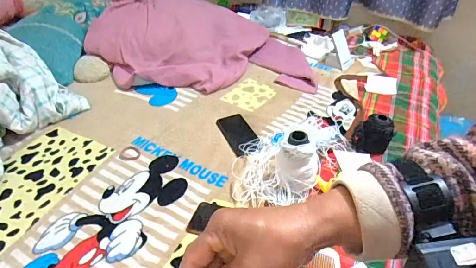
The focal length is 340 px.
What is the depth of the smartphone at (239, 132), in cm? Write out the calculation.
Edge pixels: (221, 118), (244, 155)
Real size across the view ≈ 11.8 cm
Size in the image = √((244 − 221)² + (155 − 118)²) = 44 px
Distance = focal length × real size / size in the image = 340 × 11.8 / 44 = 91.2 cm
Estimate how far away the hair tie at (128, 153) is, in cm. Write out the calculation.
Edge pixels: (119, 155), (140, 153)
Real size across the view ≈ 5.4 cm
Size in the image = √((140 − 119)² + (155 − 153)²) = 21 px
Distance = focal length × real size / size in the image = 340 × 5.4 / 21 = 87.4 cm
